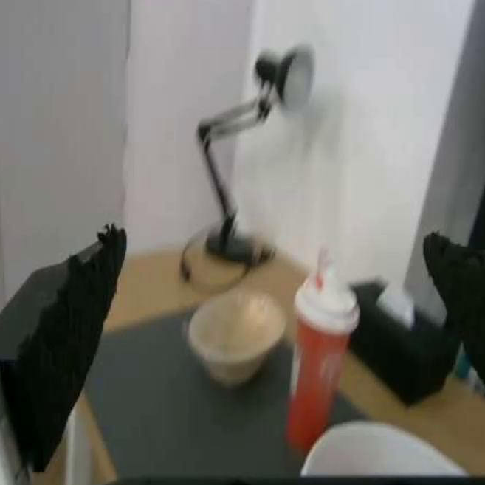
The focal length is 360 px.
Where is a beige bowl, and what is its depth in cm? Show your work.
Location: (236, 328)
Endpoints: (207, 302), (264, 359)
Span in pixels = √((264 − 207)² + (359 − 302)²) = 81 px
True span ≈ 15.0 cm
Distance = focal length × true span / span in pixels = 360 × 15.0 / 81 = 66.7 cm
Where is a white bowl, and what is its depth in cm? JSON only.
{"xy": [356, 447], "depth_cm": 46.2}
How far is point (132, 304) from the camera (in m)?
0.776
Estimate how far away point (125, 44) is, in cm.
115.3
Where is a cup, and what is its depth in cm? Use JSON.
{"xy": [325, 302], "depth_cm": 48.1}
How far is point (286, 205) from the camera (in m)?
1.133
